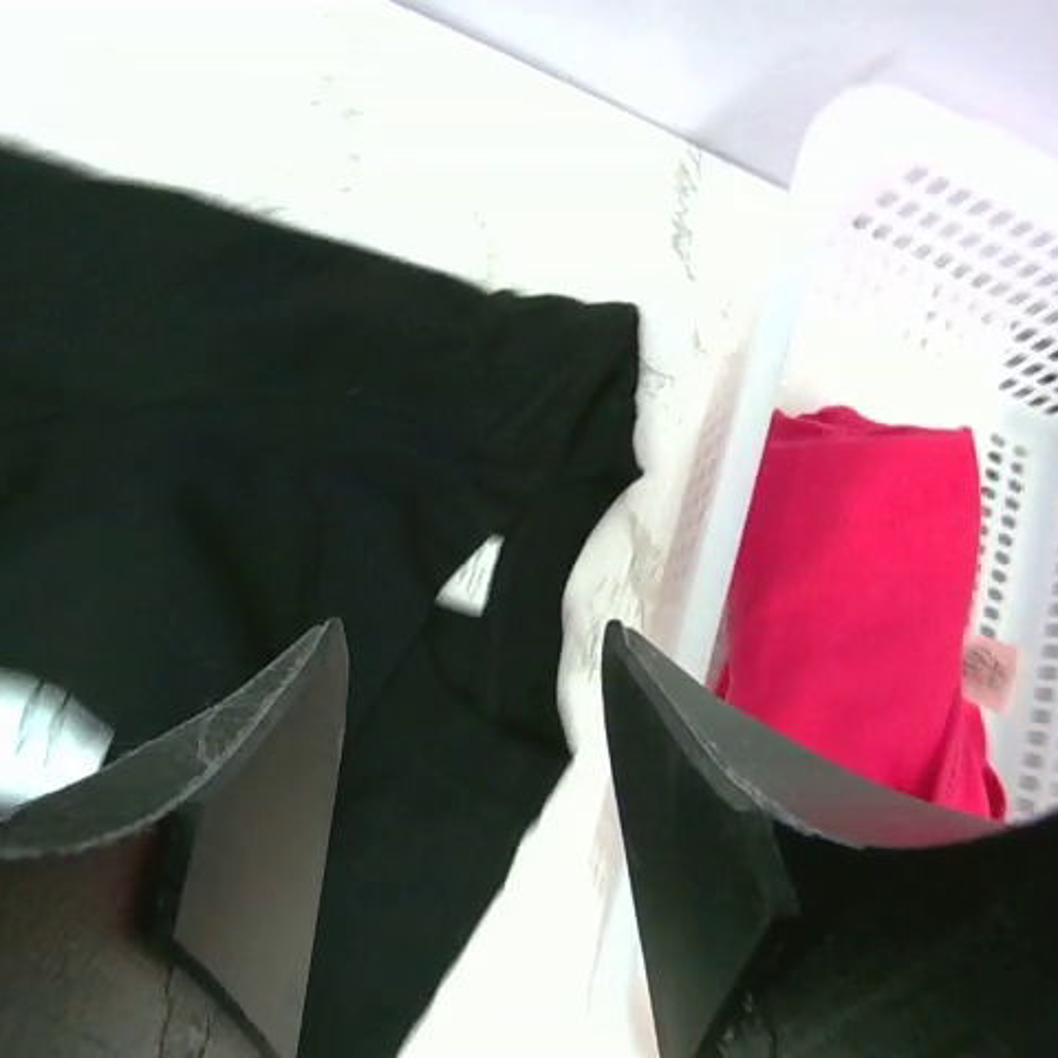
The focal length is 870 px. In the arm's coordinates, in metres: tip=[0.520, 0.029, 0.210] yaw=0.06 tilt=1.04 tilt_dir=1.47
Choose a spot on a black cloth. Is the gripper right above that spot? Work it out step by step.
Black cloth: pixel (117, 430)
Going straight down, the gripper lands at: (342, 658)
Gap right in the image ≈ -0.085 m
Gap up in the image ≈ 0.082 m
Image right, in the arm's axes = (cos(yaw), sin(yaw)) = (cos(0.06), sin(0.06)) = (0.998, 0.060)
Image up, in the arm's axes = (-sin(yaw), cos(yaw)) = (-0.060, 0.998)
Move = gap right * image right + gap up * image up = -0.085 * (0.998, 0.060) + 0.082 * (-0.060, 0.998) = (-0.090, 0.077) m
New position = tip + move = (0.520, 0.029) + (-0.090, 0.077) = (0.430, 0.106) m
Length of the move = sqrt((-0.090)^2 + 0.077^2) = 0.118 m
Lined up (within 0.02 m)? 0.118 >= 0.02, so no
